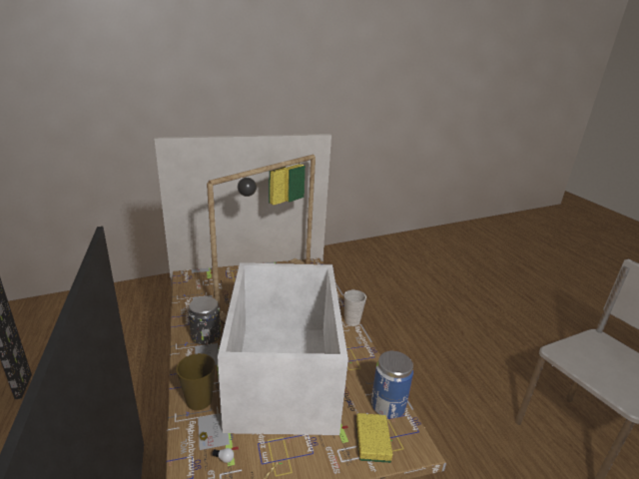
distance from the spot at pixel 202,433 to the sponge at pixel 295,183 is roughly 0.76 m
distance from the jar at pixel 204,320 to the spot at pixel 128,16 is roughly 2.17 m
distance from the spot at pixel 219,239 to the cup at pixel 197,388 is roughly 0.69 m
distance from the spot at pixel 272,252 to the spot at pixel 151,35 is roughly 1.80 m
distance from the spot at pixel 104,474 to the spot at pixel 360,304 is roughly 0.88 m
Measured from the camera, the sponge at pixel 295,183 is 1.33 m away.
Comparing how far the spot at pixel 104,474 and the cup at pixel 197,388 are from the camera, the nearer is the cup at pixel 197,388.
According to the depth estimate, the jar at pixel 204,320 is 1.13 m from the camera.
